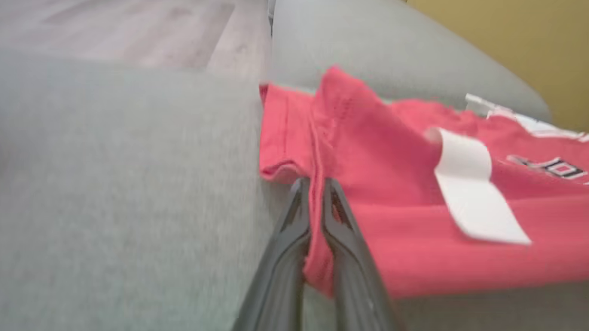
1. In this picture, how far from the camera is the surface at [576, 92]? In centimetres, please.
57.1 cm
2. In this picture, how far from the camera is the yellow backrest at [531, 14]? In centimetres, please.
69.4 cm
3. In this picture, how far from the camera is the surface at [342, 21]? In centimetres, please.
66.1 cm
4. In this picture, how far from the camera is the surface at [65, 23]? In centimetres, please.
128.0 cm
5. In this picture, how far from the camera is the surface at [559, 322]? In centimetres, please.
13.4 cm
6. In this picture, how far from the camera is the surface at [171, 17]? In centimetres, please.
157.5 cm
